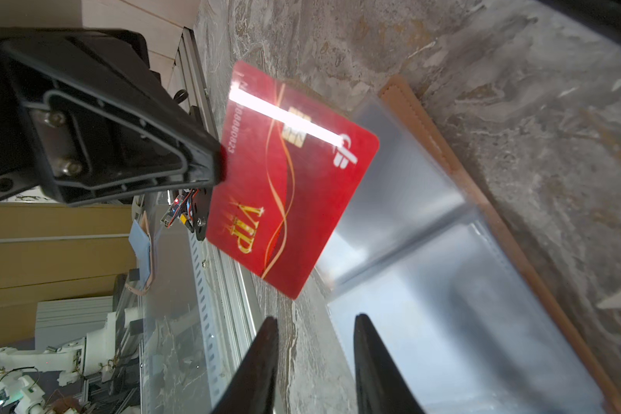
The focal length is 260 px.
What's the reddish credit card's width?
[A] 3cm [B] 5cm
[B]
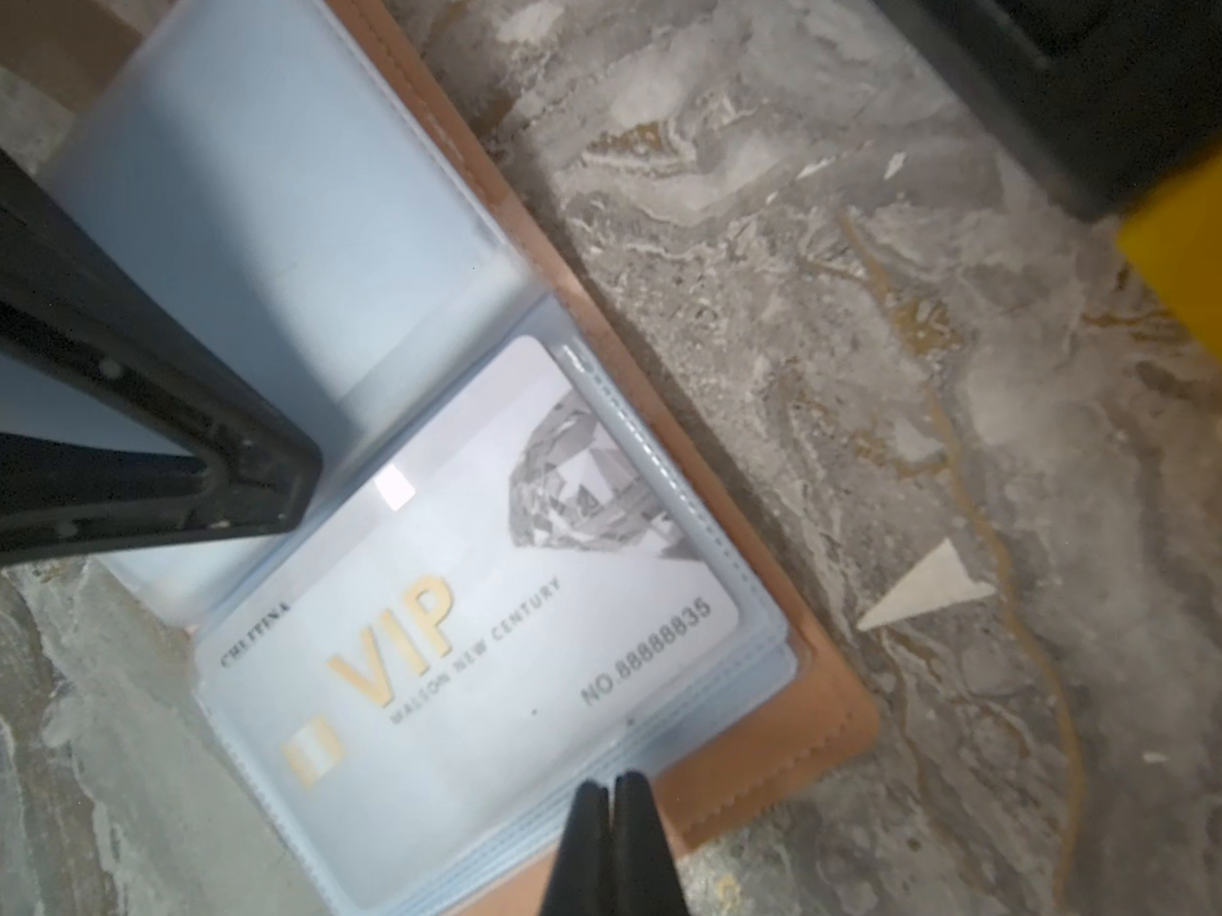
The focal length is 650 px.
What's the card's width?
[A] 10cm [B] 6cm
[B]
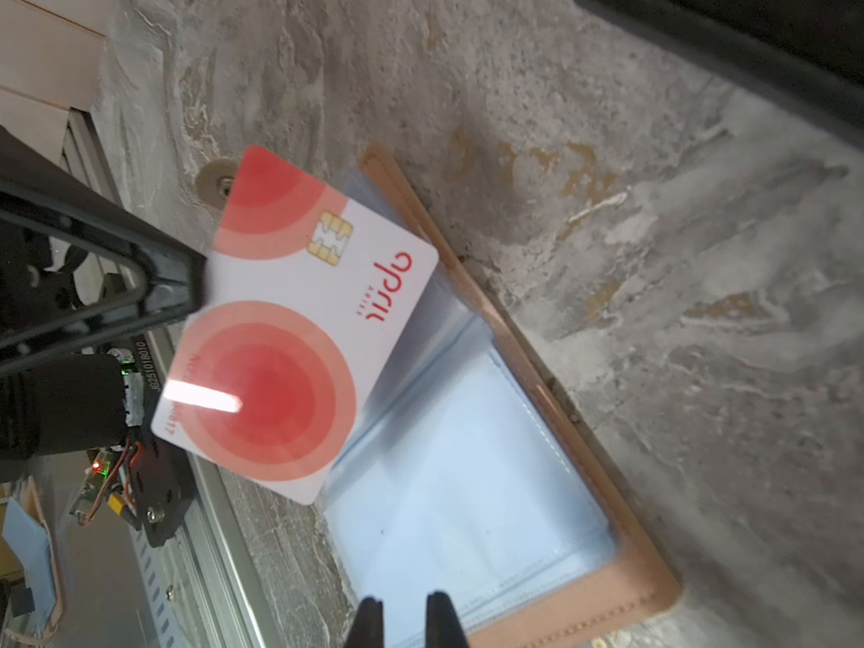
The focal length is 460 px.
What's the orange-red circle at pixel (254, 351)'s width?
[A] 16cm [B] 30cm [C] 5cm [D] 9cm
[C]
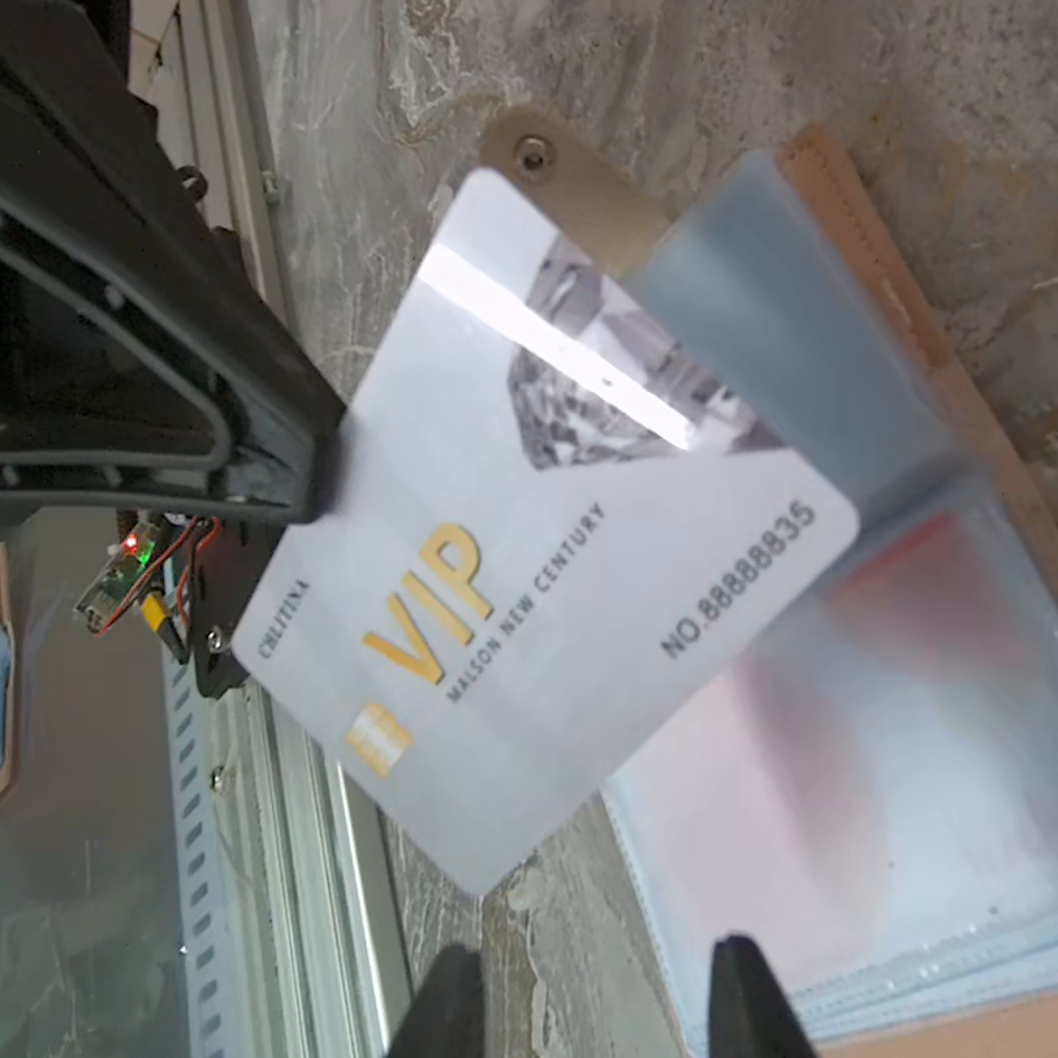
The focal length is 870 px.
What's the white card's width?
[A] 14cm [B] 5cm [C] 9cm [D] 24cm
[B]
